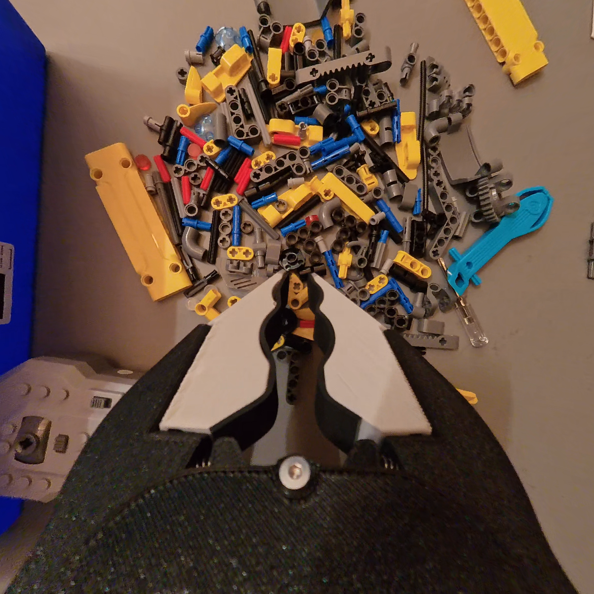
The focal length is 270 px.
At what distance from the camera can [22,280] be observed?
0.474 ft

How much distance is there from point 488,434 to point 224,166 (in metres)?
0.171

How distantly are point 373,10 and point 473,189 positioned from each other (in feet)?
0.426

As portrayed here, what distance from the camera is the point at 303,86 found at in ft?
0.536

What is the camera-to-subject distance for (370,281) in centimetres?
16.4

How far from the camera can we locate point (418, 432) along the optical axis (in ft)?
0.205

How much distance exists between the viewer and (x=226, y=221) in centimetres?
15.8

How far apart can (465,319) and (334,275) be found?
88mm

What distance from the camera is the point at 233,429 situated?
65 mm

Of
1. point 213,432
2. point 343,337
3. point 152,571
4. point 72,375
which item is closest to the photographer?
point 152,571

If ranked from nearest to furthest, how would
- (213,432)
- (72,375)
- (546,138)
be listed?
1. (213,432)
2. (72,375)
3. (546,138)

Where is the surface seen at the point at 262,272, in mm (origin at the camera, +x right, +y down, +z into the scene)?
(-20, -14, 160)

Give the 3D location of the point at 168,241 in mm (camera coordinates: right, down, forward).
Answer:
(-73, -32, 154)

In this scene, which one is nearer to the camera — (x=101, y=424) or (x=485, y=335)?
(x=101, y=424)

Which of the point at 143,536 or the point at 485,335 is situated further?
the point at 485,335

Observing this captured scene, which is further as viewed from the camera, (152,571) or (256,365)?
(256,365)

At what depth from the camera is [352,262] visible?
158 millimetres

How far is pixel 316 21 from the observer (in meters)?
0.167

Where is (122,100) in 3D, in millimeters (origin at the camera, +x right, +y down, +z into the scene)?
(-102, -115, 161)

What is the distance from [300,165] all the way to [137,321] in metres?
0.133

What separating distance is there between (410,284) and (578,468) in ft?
0.551

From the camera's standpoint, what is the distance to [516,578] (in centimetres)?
3.9

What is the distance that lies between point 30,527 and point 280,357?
169 mm
